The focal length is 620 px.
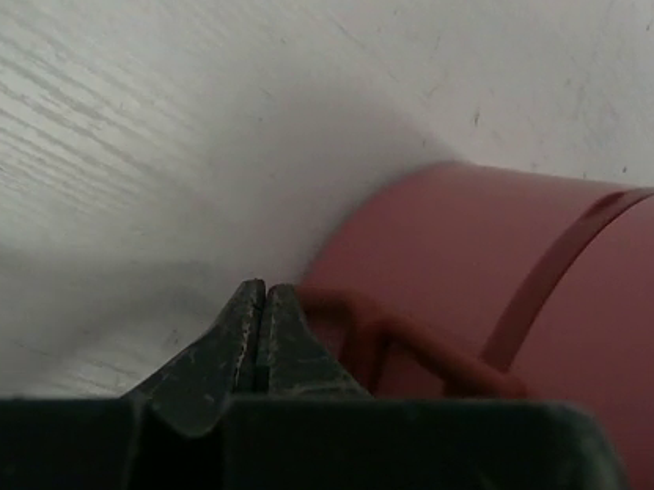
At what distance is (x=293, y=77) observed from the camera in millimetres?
162

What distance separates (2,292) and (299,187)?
8.0 cm

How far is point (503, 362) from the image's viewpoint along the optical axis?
123 millimetres

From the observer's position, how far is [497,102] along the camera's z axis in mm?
220

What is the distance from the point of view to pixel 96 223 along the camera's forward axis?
0.136 metres

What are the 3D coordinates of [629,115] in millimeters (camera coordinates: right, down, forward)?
(136, -58, 282)

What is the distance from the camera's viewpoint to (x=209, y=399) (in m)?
0.079

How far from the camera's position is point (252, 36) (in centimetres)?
15.2

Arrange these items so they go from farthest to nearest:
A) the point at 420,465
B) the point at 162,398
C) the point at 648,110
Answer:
the point at 648,110 > the point at 162,398 > the point at 420,465

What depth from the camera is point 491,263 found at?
0.141 meters

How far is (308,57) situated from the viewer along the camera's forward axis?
164mm

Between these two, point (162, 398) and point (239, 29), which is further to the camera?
point (239, 29)

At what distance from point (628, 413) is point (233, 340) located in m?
0.067

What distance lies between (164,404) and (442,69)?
0.507 ft

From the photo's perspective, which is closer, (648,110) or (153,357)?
(153,357)

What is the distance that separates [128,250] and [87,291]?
0.013 meters

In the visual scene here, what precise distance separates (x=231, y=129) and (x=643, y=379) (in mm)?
104

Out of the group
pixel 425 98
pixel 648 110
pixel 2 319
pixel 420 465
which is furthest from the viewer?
pixel 648 110

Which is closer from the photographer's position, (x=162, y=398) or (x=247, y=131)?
(x=162, y=398)

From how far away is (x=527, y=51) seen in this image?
0.224 metres

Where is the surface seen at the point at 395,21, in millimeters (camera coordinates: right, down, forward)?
(20, -66, 181)

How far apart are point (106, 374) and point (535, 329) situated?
97 mm

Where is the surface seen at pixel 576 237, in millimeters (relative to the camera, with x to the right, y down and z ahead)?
(53, -2, 134)
